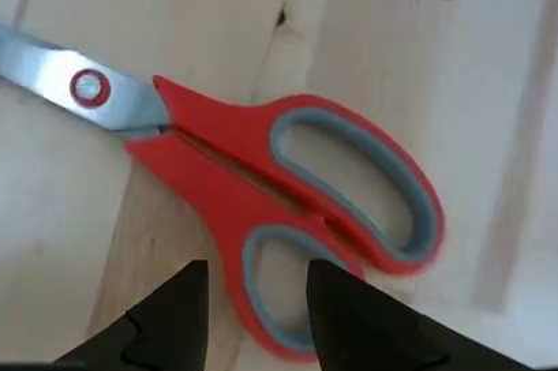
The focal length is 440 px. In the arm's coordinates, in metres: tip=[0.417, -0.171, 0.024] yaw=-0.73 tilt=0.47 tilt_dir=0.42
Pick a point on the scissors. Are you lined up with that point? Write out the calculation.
Scissors: at (233, 173)
Going straight down, the gripper lands at: (240, 274)
Gap right in the image: about -0.003 m
Gap up in the image: about 0.030 m
Image right, in the arm's axes = (cos(yaw), sin(yaw)) = (cos(-0.73), sin(-0.73)) = (0.745, -0.667)
Image up, in the arm's axes = (-sin(yaw), cos(yaw)) = (0.667, 0.745)
Move = gap right * image right + gap up * image up = -0.003 * (0.745, -0.667) + 0.030 * (0.667, 0.745) = (0.018, 0.024) m
Goal = tip + move = (0.417, -0.171) + (0.018, 0.024) = (0.435, -0.147) m
Distance to move = sqrt(0.018^2 + 0.024^2) = 0.030 m
Lined up (within 0.02 m)? 0.030 >= 0.02, so no
